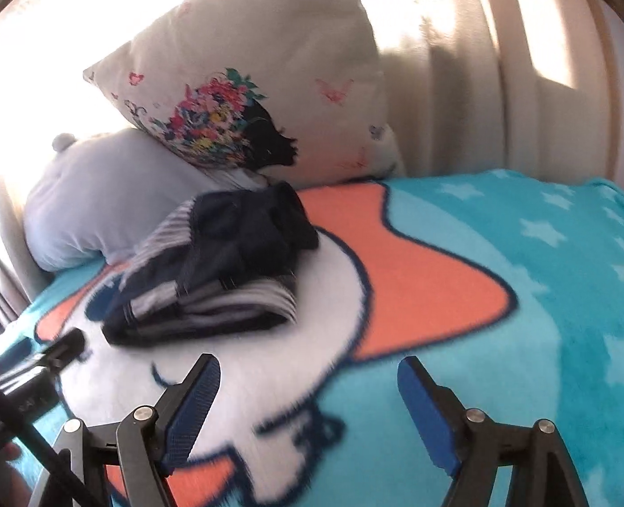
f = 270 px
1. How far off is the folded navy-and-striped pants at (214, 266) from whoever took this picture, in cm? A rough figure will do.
17 centimetres.
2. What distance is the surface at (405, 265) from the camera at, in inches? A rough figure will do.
8 inches.
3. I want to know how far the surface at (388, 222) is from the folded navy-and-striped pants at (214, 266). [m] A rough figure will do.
0.17 metres.
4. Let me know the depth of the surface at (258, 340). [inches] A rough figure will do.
6 inches.
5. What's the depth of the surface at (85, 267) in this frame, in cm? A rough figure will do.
33 centimetres.
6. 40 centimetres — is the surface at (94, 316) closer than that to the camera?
Yes.
